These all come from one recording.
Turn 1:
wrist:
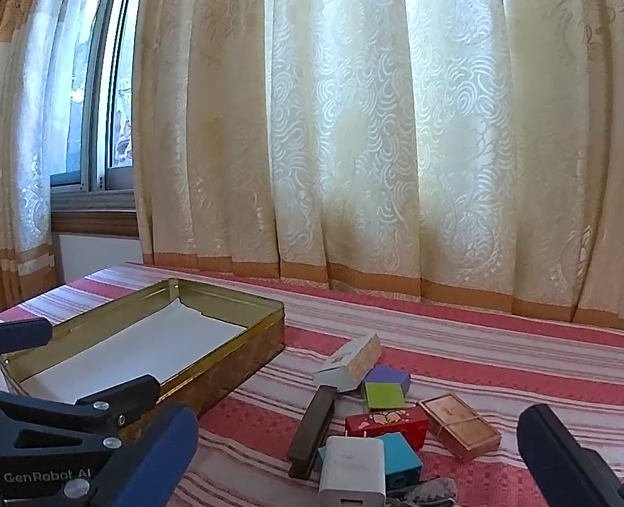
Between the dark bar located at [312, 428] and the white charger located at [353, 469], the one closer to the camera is the white charger.
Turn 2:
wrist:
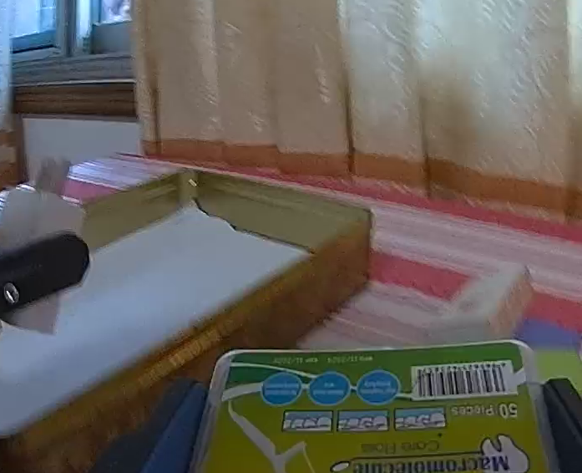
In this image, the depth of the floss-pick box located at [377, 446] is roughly 9.6 centimeters.
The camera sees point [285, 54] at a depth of 57.2 centimeters.
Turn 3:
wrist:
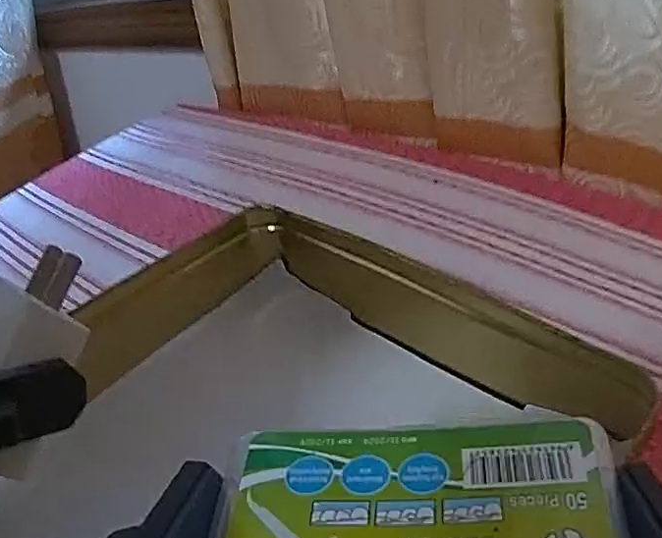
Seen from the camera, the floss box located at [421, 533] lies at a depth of 9.6 centimeters.
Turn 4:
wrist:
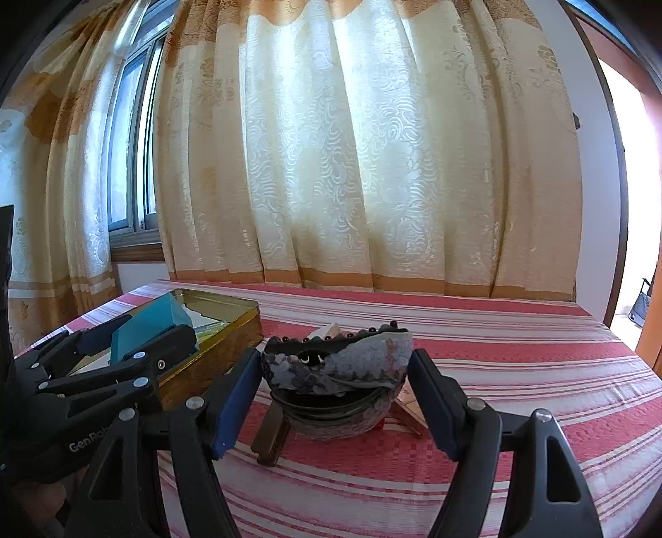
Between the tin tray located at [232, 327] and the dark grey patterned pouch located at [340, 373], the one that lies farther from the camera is the tin tray.
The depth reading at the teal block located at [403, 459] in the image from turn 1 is 22.5 centimeters.
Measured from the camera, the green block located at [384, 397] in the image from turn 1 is 29.8 centimeters away.
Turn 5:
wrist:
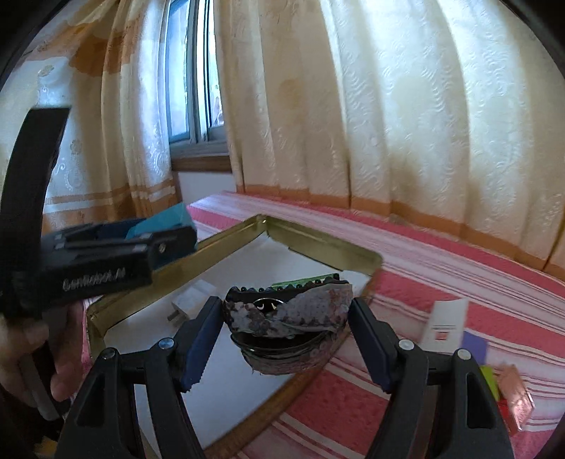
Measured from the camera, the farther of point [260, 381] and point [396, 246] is point [396, 246].
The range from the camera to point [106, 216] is 82.4 centimeters.
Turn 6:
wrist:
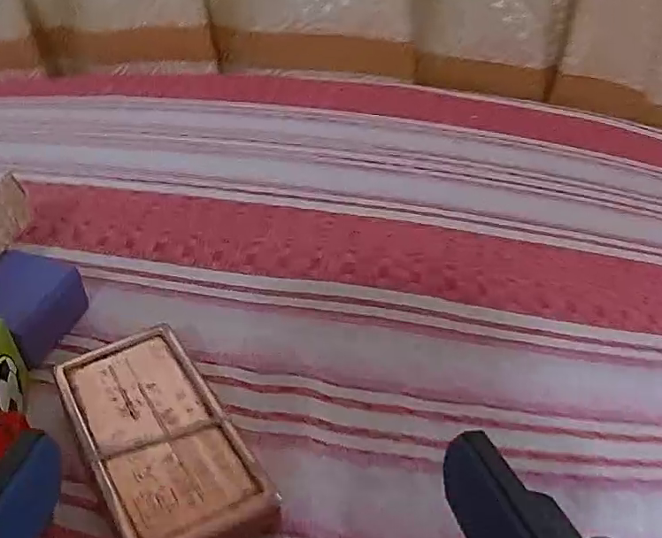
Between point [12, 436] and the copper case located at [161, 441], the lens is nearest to point [12, 436].
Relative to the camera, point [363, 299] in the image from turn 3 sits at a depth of 26.5 centimeters.
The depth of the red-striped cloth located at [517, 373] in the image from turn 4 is 23.9 centimeters.
